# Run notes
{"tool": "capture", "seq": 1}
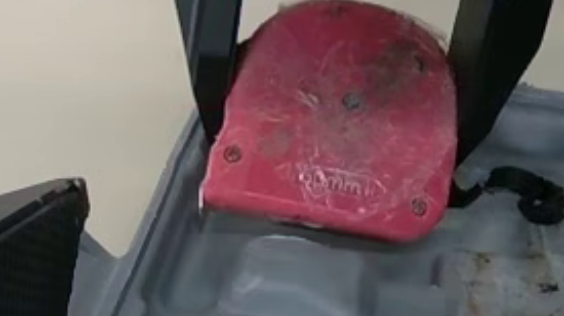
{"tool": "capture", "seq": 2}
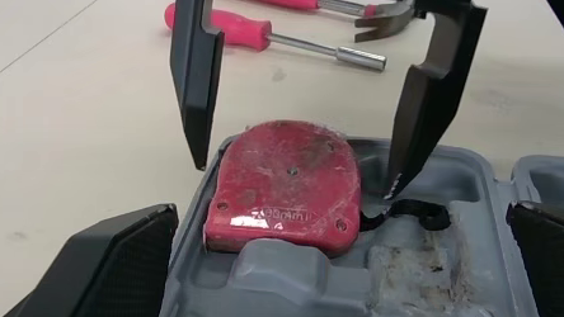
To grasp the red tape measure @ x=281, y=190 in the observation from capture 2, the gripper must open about 0.06m.
